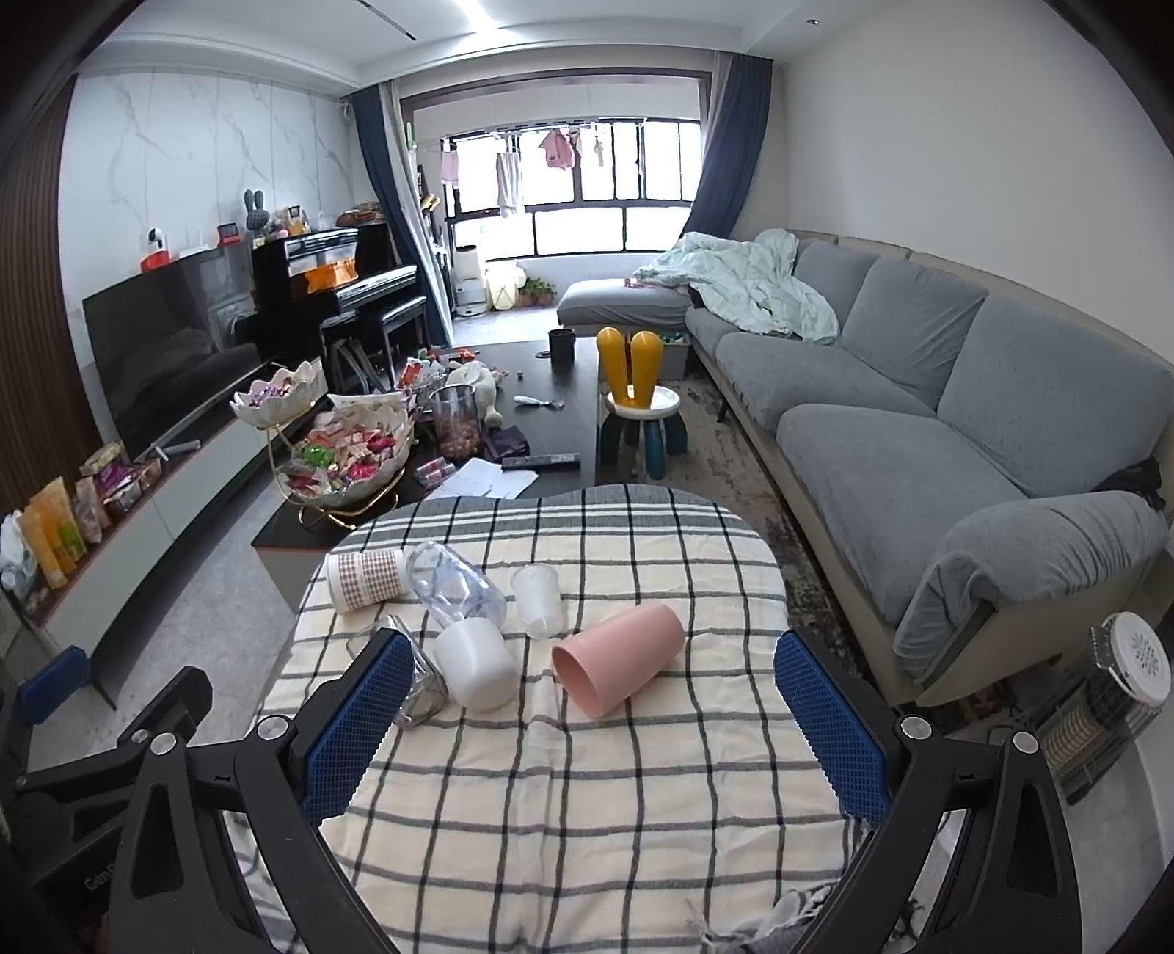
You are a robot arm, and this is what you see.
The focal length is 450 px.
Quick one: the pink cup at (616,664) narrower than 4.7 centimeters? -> no
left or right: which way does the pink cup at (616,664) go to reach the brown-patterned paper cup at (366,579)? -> left
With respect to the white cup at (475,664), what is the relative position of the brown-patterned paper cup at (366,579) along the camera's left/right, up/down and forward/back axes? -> 15.0 centimeters to the left, 5.3 centimeters up and 9.2 centimeters forward
